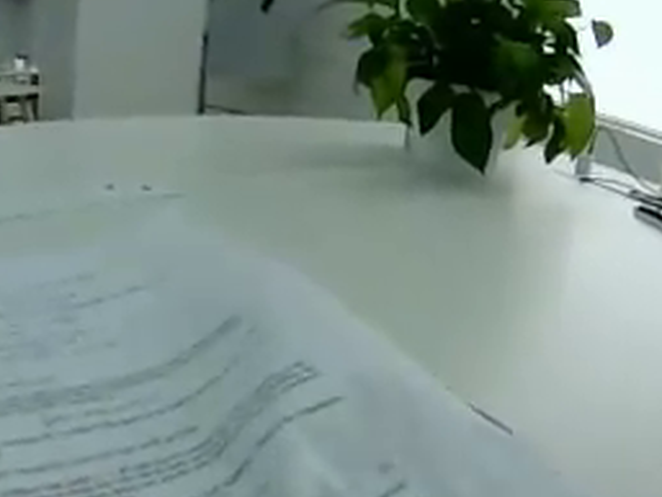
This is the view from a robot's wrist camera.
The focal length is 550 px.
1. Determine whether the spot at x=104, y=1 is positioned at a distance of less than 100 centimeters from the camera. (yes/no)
no
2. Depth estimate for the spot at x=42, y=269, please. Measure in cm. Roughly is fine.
25 centimeters
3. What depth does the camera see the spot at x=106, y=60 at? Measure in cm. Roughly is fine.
244 centimeters
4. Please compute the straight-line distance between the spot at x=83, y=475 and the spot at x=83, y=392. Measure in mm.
40 millimeters
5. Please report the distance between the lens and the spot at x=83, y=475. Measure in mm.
125 millimeters
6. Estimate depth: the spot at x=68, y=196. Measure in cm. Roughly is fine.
42 centimeters
